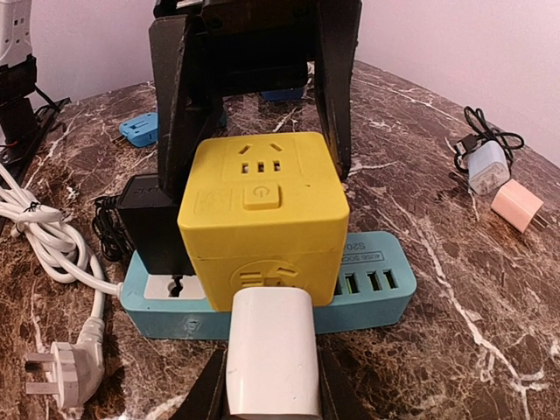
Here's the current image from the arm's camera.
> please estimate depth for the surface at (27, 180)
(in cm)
28.4
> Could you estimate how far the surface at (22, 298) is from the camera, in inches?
6.4
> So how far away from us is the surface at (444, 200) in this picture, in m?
0.246
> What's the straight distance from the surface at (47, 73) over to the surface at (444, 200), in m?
0.769
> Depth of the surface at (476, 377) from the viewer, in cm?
12.6
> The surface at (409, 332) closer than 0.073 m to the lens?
no
